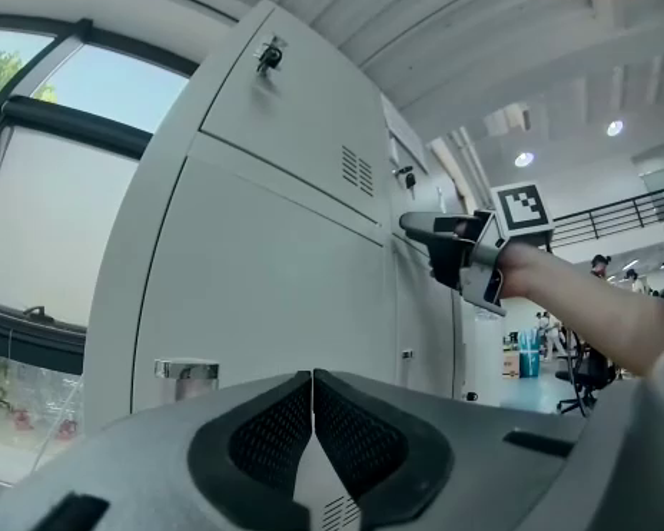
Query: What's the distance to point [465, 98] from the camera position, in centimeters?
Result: 117.0 centimeters
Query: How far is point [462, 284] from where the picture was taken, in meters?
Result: 0.261 meters
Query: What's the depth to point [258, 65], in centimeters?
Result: 20.2 centimeters
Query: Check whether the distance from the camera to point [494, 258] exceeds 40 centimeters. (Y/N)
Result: N
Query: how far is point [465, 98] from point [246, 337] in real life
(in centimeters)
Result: 187.1 centimeters
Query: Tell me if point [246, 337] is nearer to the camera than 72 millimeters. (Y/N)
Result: N
